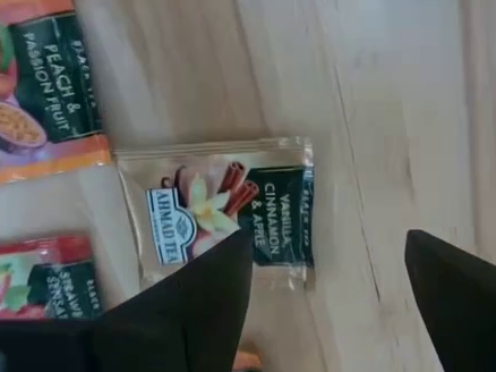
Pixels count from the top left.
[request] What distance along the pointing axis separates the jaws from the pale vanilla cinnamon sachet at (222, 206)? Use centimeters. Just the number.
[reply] 4.1
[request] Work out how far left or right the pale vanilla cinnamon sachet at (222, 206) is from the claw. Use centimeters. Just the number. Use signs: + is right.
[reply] -4.0
